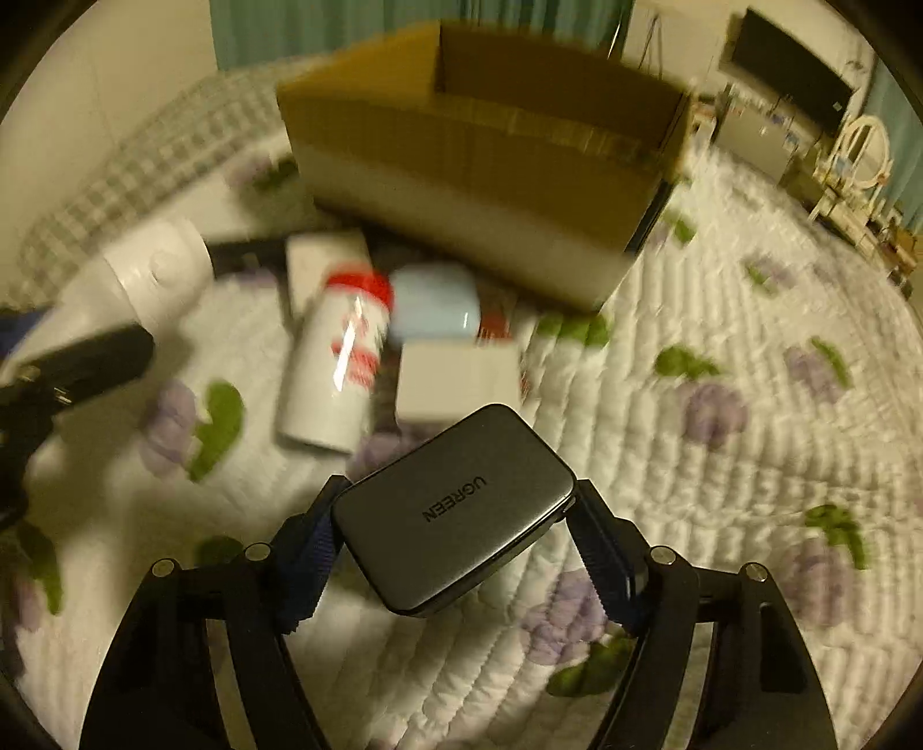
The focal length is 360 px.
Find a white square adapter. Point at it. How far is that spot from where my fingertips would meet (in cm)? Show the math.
Where the fingertips would meet: at (464, 485), depth ≈ 12.9 cm
White square adapter: at (458, 381), depth ≈ 15.2 cm
Ahead = object depth - fingertip depth = 15.2 - 12.9 = 2.3 cm
Right of the fingertips ≈ -0.2 cm
Down from the fingertips ≈ -3.9 cm
Total distance = √(ahead² + right² + down²) = √(2.3² + (-0.2)² + (-3.9)²) = 4.5 cm
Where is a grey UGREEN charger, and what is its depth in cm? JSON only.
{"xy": [456, 507], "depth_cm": 9.4}
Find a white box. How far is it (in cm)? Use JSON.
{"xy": [323, 260], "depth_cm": 17.8}
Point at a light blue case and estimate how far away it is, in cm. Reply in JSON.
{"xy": [435, 306], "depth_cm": 17.2}
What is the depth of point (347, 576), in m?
0.127
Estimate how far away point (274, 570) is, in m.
0.066
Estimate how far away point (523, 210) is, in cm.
13.8
